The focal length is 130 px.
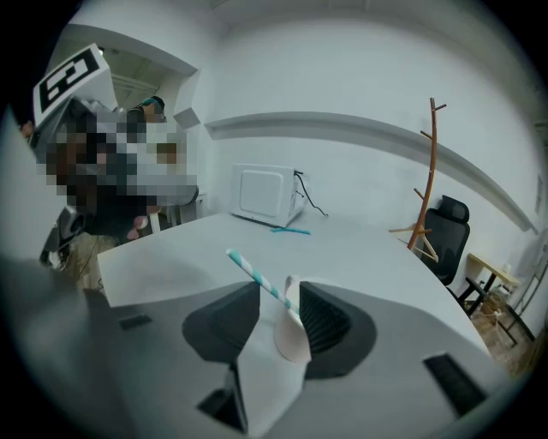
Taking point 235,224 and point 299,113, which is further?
point 299,113

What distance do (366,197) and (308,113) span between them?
78.4 centimetres

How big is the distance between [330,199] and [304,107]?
0.739 m

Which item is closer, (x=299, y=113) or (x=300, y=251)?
(x=300, y=251)

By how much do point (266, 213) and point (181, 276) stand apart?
1.264 ft

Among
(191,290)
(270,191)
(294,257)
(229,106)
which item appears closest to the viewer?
(191,290)

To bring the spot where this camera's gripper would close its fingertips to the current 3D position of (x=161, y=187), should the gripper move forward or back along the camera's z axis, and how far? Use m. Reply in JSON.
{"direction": "back", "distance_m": 0.029}

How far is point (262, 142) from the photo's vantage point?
1104 millimetres

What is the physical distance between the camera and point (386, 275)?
0.306 m

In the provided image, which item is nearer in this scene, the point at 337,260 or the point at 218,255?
the point at 218,255

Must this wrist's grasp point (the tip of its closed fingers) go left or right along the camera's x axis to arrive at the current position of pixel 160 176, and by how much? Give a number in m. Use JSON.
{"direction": "left", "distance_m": 0.080}

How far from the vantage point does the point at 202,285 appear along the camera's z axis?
0.225 metres

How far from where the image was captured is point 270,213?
0.540 metres

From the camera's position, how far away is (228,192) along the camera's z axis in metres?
1.374

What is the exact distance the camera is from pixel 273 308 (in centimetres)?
20.5

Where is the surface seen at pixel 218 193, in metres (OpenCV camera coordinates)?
(-0.679, -0.290, 1.429)

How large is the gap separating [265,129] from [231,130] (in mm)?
410

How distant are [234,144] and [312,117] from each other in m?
0.822

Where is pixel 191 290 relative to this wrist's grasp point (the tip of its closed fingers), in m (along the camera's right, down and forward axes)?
(-0.160, 0.088, 0.100)

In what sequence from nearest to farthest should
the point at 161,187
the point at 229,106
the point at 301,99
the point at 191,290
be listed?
the point at 161,187 → the point at 191,290 → the point at 301,99 → the point at 229,106

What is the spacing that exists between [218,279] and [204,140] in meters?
1.551

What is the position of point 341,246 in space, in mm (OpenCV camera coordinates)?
(255, 112, 472)

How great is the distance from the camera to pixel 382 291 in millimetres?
246

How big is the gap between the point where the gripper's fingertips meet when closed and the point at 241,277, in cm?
19.3

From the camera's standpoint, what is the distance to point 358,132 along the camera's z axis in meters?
0.800

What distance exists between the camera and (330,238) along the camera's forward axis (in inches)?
20.91

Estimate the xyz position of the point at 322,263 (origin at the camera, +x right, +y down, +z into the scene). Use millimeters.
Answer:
(134, 134, 355)
